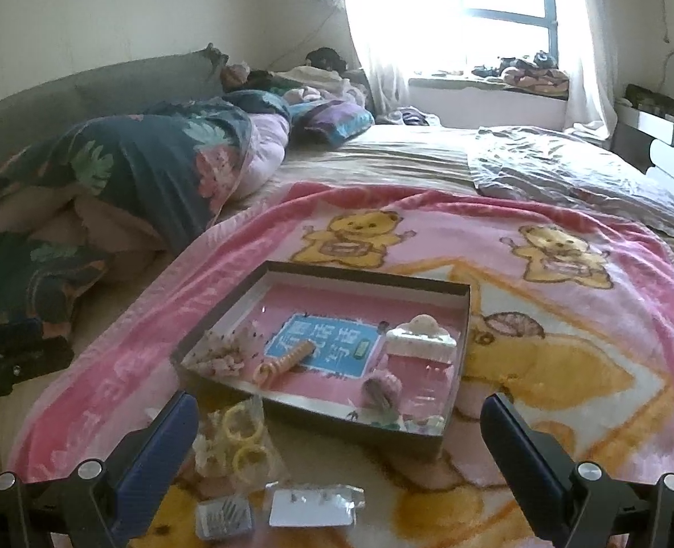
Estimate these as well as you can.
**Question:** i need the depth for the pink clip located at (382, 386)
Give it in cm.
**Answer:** ~30.5 centimeters

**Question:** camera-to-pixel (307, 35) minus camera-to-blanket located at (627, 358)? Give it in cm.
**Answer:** ~210.2 centimeters

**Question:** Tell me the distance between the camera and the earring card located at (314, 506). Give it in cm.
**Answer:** ~22.6 centimeters

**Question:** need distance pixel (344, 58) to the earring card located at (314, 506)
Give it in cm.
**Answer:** ~294.3 centimeters

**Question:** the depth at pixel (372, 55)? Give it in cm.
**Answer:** ~234.0 centimeters

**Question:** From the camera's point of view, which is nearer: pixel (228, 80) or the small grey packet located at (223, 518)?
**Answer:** The small grey packet located at (223, 518)

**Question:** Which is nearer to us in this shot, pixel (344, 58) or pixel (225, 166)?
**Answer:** Pixel (225, 166)

